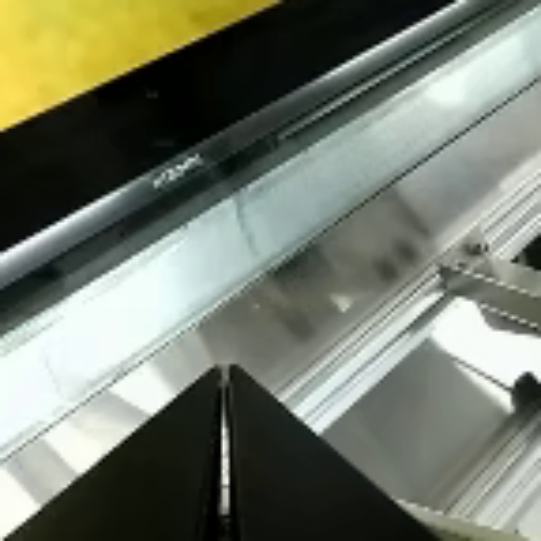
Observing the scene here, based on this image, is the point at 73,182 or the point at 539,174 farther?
the point at 539,174

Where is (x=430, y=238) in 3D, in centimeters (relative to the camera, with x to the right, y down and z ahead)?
(8.6, -1.7, 49.4)

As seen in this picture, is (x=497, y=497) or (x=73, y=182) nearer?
(x=73, y=182)

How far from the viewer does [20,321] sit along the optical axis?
33.4 centimetres

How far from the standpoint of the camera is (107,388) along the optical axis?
0.355m

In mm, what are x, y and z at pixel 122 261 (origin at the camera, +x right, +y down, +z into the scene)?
(-60, -4, 365)

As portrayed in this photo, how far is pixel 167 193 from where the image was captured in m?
0.381

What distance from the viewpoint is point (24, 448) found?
1.099 feet

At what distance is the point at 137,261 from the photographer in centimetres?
36.7

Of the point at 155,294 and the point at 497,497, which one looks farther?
the point at 497,497

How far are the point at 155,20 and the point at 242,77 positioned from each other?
0.051 metres

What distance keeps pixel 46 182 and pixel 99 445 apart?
0.348 feet

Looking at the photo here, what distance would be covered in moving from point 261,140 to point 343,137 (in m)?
0.050

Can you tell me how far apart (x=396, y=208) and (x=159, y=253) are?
0.155 meters

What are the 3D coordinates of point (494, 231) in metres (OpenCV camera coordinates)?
(0.123, -0.022, 0.503)

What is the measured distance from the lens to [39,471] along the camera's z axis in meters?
0.339

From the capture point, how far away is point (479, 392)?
1.654 feet

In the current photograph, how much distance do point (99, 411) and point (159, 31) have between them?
162 mm

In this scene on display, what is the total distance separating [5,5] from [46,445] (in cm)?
16.7

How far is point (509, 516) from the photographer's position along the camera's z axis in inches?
20.86

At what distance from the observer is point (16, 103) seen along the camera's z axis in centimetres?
33.8
